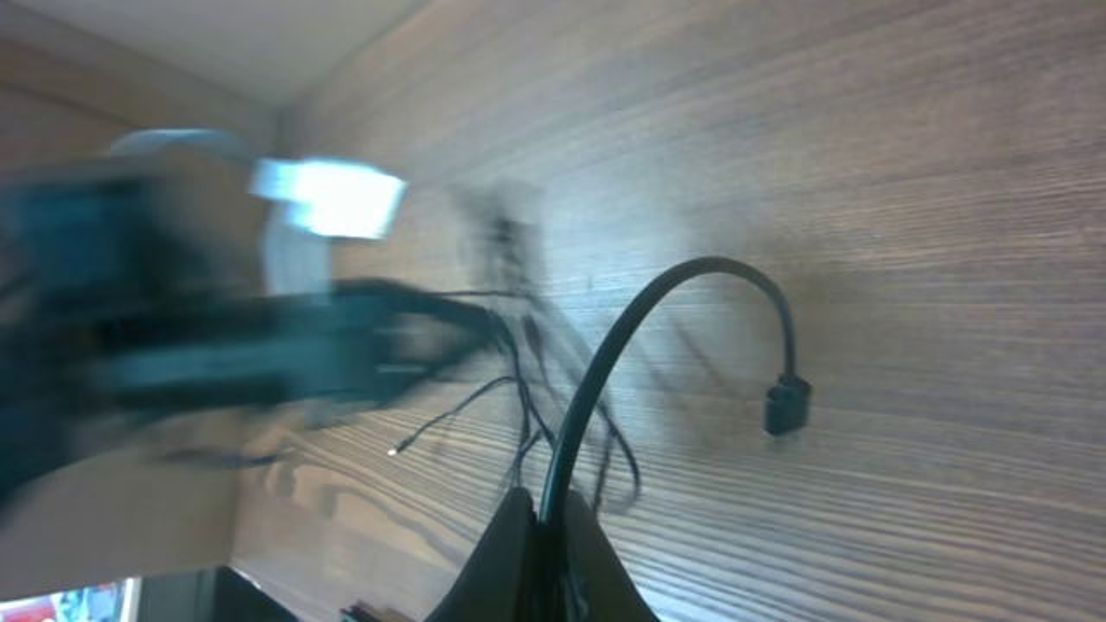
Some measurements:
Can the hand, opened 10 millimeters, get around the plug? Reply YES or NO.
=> NO.
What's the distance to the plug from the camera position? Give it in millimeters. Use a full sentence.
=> The camera's distance to the plug comes out to 350 millimeters.
